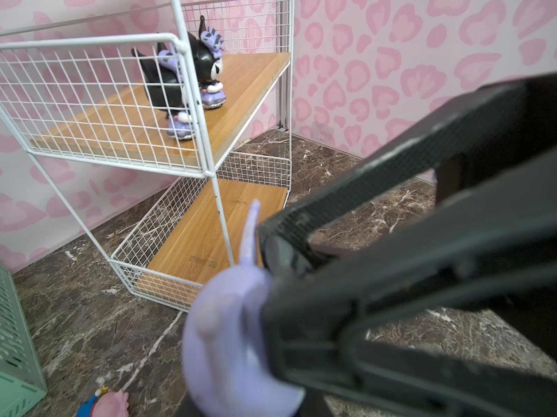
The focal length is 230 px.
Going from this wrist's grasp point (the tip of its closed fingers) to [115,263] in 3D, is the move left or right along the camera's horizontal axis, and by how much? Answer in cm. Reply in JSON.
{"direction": "left", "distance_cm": 22.0}

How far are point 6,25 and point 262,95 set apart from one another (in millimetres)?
395

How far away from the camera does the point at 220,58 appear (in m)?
0.203

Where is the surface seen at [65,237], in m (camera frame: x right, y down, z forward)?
(-0.448, 0.057, 0.450)

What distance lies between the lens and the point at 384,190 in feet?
0.232

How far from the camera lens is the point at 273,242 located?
0.070 meters

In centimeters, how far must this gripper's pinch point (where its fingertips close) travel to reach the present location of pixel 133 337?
31.0

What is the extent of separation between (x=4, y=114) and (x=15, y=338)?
0.896 ft

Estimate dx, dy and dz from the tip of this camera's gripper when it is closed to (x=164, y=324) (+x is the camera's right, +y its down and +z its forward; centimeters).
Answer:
(-15.4, 10.6, 22.6)

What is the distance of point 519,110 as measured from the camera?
0.220 ft

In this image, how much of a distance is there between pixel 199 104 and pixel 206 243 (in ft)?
1.028

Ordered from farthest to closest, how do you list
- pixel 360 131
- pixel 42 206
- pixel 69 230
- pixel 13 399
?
pixel 360 131, pixel 69 230, pixel 42 206, pixel 13 399

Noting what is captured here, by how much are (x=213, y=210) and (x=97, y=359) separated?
281 millimetres

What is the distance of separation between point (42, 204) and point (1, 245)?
3.62 inches

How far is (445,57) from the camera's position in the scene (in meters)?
0.516

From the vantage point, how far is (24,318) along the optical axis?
317 millimetres

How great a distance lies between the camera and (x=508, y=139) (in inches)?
2.76

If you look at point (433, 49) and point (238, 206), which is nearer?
point (238, 206)

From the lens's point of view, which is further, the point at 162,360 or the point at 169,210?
the point at 169,210

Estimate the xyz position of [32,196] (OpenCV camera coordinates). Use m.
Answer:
(-0.452, -0.021, 0.385)

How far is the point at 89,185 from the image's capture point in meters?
0.454

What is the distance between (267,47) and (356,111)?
1.017ft

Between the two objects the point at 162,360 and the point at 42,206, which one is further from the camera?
the point at 42,206

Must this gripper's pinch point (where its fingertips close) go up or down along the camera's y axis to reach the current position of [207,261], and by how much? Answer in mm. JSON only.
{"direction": "down", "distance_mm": 34}

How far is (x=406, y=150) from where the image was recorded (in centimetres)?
6.7

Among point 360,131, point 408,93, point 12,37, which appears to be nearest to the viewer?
point 12,37

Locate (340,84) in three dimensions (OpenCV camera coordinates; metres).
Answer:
(0.170, -0.324, 0.670)
